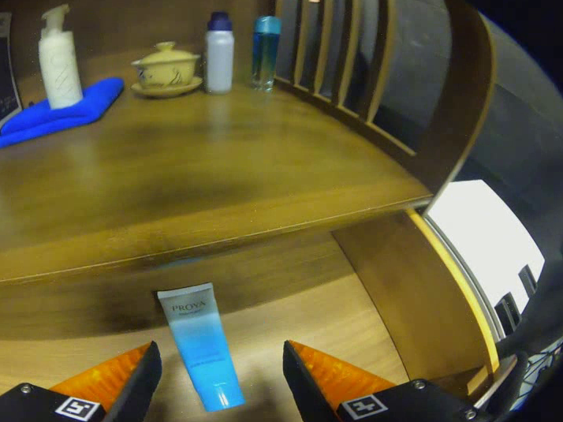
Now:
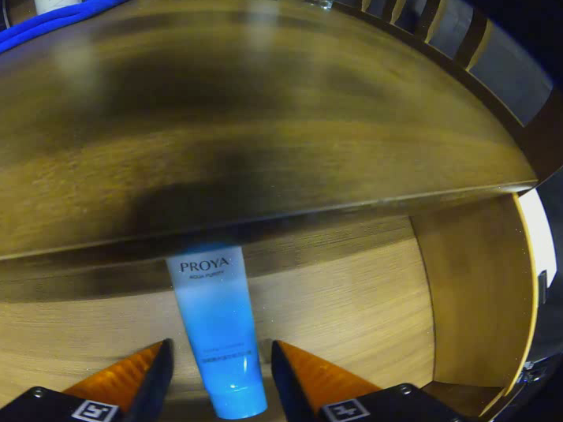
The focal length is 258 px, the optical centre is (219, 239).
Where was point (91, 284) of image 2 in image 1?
[96, 322]
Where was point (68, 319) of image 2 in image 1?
[83, 350]
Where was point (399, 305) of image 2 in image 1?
[348, 325]
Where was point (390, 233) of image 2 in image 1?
[329, 273]
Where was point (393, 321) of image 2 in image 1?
[347, 338]
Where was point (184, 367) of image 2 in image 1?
[176, 383]
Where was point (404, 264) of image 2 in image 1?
[348, 293]
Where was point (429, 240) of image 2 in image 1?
[365, 272]
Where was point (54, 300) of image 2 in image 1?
[73, 336]
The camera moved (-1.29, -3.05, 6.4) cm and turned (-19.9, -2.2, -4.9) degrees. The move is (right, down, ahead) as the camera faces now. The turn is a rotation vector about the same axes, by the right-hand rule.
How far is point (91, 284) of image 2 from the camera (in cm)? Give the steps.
Match in image 1: (96, 322)
Lens distortion: too large to triangulate
Depth ≈ 15.1 cm
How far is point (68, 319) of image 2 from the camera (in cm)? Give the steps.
Match in image 1: (83, 350)
Lens distortion: too large to triangulate
Depth ≈ 14.4 cm
